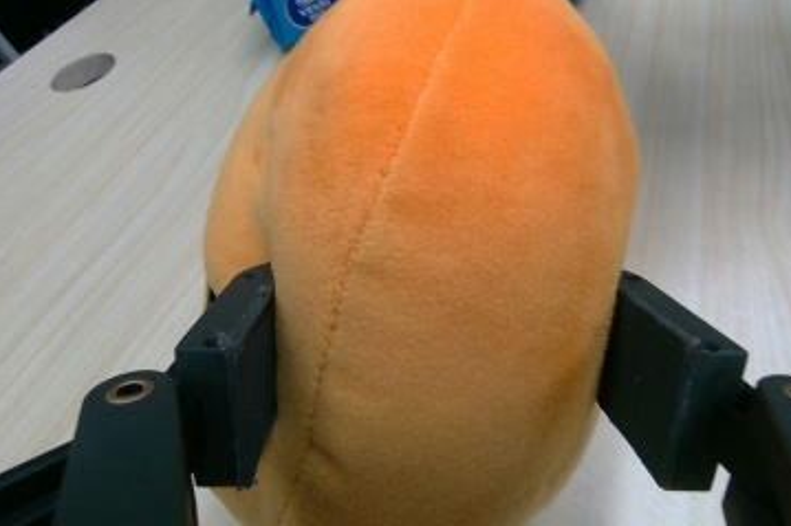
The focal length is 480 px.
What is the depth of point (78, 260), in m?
0.237
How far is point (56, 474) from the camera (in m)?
0.061
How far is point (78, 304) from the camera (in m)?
0.219
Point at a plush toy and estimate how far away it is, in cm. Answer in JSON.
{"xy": [426, 188], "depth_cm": 7.0}
